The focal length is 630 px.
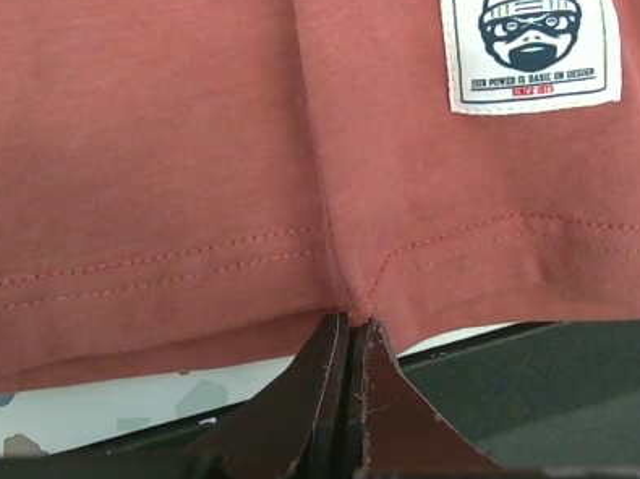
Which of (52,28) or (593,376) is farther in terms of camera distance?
(593,376)

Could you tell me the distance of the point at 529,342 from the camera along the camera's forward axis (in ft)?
0.61

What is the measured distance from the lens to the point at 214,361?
16.7 cm

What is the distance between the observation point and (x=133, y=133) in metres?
0.14

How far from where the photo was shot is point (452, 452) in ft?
0.24

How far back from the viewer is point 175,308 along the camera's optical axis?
15.7 cm

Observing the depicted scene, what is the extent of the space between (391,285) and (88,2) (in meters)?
0.09

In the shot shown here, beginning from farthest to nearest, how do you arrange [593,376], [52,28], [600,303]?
[593,376] > [600,303] > [52,28]

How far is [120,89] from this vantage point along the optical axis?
0.14 meters

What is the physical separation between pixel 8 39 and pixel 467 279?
119 mm

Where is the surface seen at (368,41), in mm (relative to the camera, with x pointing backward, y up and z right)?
(-143, 45, 11)

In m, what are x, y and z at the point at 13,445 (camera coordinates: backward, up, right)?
(-0.166, -0.051, -0.076)

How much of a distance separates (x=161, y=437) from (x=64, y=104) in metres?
0.09

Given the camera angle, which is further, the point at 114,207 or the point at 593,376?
the point at 593,376

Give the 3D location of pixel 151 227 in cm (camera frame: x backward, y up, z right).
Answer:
(-15.2, 0.3, -3.9)

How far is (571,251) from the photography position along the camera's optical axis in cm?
15.9

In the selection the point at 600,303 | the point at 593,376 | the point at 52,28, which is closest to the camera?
the point at 52,28

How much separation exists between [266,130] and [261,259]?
31 mm

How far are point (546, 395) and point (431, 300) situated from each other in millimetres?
58

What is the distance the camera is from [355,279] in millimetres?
154

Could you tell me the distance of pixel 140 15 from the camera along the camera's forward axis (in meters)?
0.14

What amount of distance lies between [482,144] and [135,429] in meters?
0.12

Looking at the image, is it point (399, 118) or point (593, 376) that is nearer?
point (399, 118)
